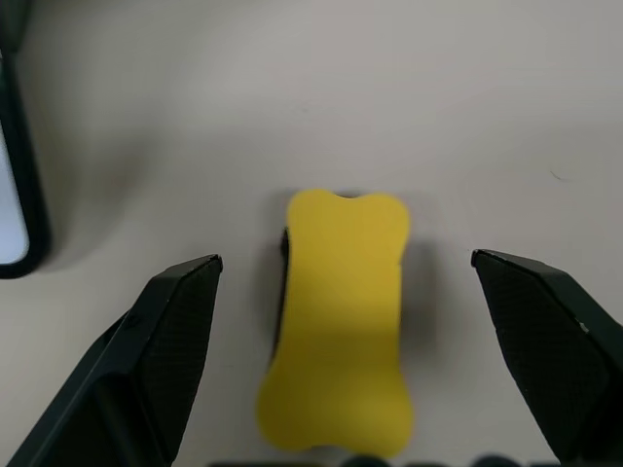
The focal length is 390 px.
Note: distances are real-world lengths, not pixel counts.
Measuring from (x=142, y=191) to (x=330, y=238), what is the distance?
0.200ft

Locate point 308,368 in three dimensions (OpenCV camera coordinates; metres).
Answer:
(0.000, 0.033, 0.094)

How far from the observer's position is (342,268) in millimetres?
103

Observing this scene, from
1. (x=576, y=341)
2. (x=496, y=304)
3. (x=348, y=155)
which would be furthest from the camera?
(x=348, y=155)

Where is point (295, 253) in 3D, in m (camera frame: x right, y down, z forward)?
(-0.003, 0.005, 0.104)

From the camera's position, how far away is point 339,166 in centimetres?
12.6

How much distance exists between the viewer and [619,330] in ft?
0.214

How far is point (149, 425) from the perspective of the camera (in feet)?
0.209

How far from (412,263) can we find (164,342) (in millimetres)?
77

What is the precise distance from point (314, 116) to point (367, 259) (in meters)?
0.056

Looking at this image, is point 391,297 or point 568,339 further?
point 391,297

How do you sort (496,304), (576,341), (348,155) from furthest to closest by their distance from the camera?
(348,155) → (496,304) → (576,341)

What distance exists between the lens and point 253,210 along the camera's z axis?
4.75 inches

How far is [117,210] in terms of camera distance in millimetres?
117

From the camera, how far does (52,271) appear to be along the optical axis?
0.362ft

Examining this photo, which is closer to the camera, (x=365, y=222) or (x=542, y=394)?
(x=542, y=394)

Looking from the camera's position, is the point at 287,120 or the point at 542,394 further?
the point at 287,120

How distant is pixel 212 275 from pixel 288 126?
2.43 inches

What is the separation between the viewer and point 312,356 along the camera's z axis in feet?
0.313

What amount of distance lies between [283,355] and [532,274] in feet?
0.193

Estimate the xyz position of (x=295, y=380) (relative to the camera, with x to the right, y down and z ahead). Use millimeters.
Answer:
(-3, 36, 93)

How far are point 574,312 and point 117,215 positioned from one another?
0.387 ft

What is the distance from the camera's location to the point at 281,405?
0.091 m
